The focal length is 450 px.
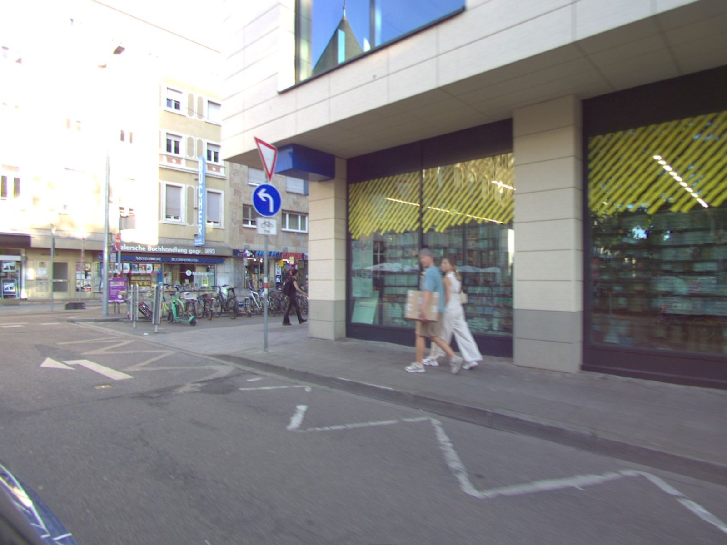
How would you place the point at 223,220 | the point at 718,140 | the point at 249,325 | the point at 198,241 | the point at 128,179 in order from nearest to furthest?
the point at 718,140 < the point at 249,325 < the point at 128,179 < the point at 198,241 < the point at 223,220

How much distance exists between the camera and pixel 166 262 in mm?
30367

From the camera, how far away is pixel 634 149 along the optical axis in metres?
5.97

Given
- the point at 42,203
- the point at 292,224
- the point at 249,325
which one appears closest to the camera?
the point at 249,325

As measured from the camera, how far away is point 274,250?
36.8m

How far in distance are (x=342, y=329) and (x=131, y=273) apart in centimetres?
2385

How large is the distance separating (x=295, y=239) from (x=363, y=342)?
2991cm

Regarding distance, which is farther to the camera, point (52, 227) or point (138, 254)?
point (138, 254)

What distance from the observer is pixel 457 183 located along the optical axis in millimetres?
7879

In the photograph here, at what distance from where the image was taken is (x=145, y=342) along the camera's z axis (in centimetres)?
1057

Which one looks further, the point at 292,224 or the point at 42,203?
the point at 292,224

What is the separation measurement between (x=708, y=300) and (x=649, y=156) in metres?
6.96

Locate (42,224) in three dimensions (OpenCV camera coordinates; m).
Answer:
(-17.62, -2.59, 25.85)

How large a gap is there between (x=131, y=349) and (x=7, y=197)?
70.7 feet

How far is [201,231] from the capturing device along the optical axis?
3112 cm

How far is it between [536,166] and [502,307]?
8.62ft

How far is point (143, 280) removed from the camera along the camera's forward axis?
30.2 meters

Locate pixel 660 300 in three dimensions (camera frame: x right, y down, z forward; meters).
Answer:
(7.63, 0.71, 11.28)

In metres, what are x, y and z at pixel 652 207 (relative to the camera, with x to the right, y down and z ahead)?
(3.79, -0.83, 5.76)

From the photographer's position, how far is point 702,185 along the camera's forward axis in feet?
17.8

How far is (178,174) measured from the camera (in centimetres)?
3131

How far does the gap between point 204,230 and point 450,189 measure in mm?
26452

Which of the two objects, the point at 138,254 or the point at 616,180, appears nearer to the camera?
the point at 616,180
